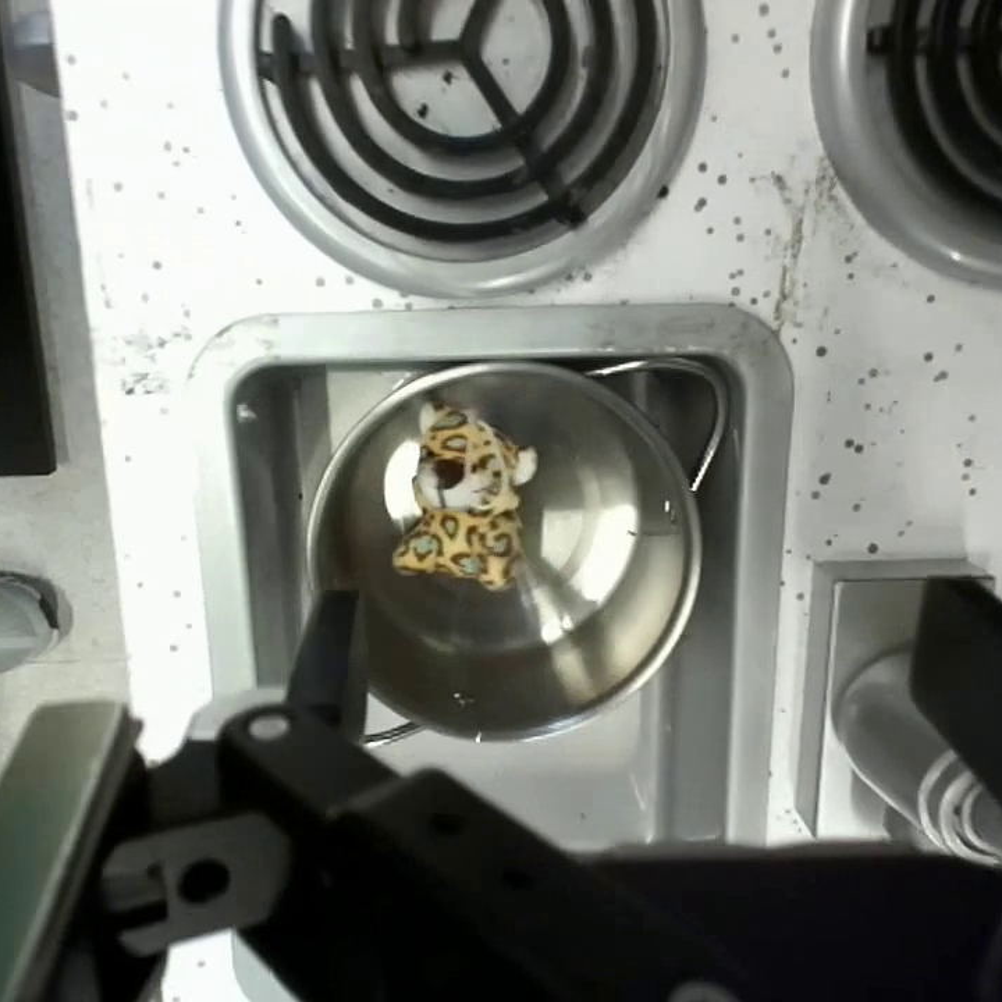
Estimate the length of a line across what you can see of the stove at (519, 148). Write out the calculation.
Real size ≈ 12.0 cm
Opposite edges: (242, 148), (685, 148)
Size in the image = 685 − 242 = 443 px
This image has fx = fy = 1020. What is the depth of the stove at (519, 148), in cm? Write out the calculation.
Depth = focal length × real size ÷ size in the image = 1020 × 12.0 ÷ 443 = 27.6 cm
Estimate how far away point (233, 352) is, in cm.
29.4
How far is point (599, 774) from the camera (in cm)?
9.9
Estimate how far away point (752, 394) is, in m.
0.296
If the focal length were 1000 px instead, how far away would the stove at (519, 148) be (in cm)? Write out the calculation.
Depth = focal length × real size ÷ size in the image = 1000 × 12.0 ÷ 443 = 27.1 cm
